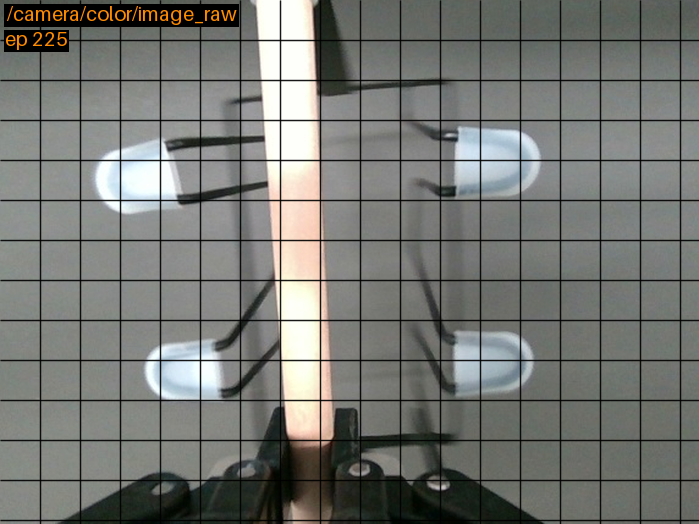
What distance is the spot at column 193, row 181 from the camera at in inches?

18.0 inches from the camera.

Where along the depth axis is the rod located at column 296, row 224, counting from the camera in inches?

Roughly 4.8 inches.

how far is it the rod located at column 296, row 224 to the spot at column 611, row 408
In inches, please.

approx 21.0 inches

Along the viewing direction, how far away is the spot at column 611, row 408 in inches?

20.5 inches, roughly.

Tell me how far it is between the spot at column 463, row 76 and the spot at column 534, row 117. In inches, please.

My estimate is 3.1 inches.

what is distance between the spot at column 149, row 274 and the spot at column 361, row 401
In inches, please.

Around 10.2 inches.

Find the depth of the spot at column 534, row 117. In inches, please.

17.8 inches from the camera.

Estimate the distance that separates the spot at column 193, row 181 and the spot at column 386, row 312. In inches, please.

Somewhere around 9.1 inches.

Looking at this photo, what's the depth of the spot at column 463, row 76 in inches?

Close to 17.4 inches.

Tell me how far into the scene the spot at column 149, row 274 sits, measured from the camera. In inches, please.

Estimated at 18.8 inches.

